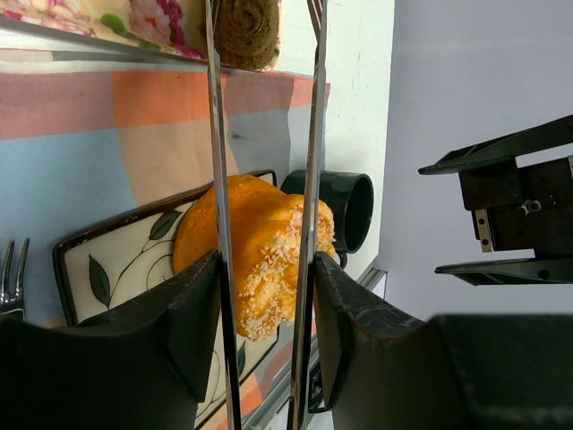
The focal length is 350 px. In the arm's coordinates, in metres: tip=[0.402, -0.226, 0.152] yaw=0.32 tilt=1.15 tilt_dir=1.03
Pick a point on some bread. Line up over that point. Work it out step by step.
Bread: pixel (265, 214)
Spot straight below the gripper: (106, 222)
Gap right in the picture: about 0.072 m
Gap up in the picture: about -0.002 m
Picture right, in the arm's axes = (cos(yaw), sin(yaw)) = (cos(0.32), sin(0.32)) = (0.949, 0.315)
Picture up, in the arm's axes = (-sin(yaw), cos(yaw)) = (-0.315, 0.949)
Move = gap right * picture right + gap up * picture up = 0.072 * (0.949, 0.315) + (-0.002) * (-0.315, 0.949) = (0.069, 0.021) m
Goal = tip + move = (0.402, -0.226) + (0.069, 0.021) = (0.471, -0.205) m
Distance to move = sqrt(0.069^2 + 0.021^2) = 0.072 m
Lined up before the move (within 0.02 m)? 0.072 >= 0.02, so no
